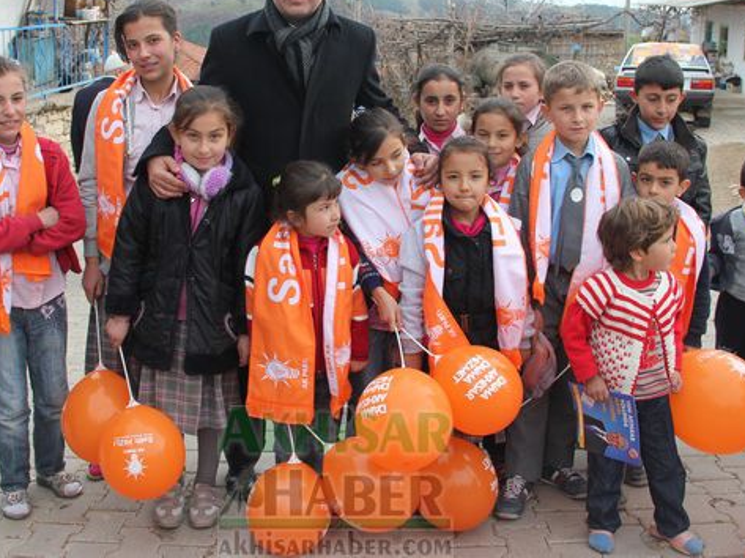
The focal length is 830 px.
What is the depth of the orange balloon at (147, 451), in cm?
280.9
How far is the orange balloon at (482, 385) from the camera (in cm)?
274.0
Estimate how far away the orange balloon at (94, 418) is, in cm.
301.2
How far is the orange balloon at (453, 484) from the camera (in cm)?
296.3
